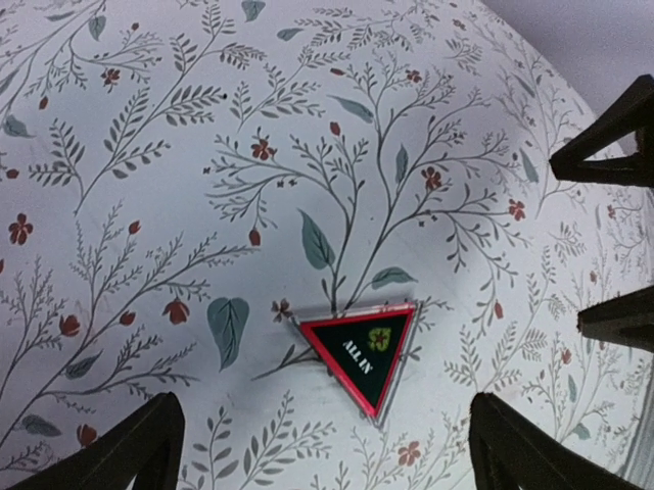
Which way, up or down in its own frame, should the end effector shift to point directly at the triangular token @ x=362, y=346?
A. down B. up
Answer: A. down
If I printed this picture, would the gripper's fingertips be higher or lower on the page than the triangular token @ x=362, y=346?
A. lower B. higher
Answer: A. lower
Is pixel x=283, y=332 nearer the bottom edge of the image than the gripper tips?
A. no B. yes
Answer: A. no
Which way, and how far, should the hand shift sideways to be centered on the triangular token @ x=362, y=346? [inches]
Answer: Right: 0.7 inches.
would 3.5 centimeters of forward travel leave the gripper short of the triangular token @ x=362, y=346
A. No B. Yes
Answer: B. Yes
